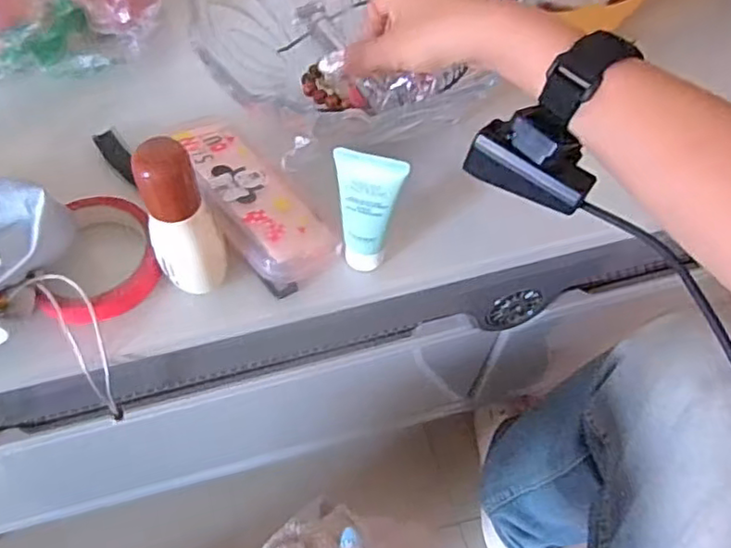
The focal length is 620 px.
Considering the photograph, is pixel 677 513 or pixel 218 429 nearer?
pixel 677 513

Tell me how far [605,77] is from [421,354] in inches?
23.34

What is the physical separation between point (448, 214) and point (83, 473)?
0.639 metres

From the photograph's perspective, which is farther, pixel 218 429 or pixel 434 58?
pixel 218 429

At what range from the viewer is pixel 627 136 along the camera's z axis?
0.324m

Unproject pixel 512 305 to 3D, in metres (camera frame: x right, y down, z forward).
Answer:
(0.119, 0.028, 0.527)

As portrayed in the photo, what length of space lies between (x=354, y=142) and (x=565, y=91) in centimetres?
15.4

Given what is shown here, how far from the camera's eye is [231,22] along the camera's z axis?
0.479 metres

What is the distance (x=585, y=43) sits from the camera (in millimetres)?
343

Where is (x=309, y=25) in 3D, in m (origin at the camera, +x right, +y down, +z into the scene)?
(-0.045, -0.186, 0.475)

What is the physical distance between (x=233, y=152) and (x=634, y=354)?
32.0 centimetres

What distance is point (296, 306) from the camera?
1.472 ft

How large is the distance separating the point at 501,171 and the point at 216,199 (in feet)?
0.623

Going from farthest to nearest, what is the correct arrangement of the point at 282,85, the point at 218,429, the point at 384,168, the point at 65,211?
the point at 218,429 → the point at 282,85 → the point at 65,211 → the point at 384,168

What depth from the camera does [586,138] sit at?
346mm

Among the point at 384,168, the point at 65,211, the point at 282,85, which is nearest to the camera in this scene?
the point at 384,168

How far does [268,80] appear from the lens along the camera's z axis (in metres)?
0.480

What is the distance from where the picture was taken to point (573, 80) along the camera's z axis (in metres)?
0.339

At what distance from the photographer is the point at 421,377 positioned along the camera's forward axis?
886mm

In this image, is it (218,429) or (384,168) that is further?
(218,429)

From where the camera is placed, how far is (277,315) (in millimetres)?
448

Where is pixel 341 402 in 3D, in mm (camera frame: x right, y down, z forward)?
(-41, 196, 921)

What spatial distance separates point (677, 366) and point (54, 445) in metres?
0.747
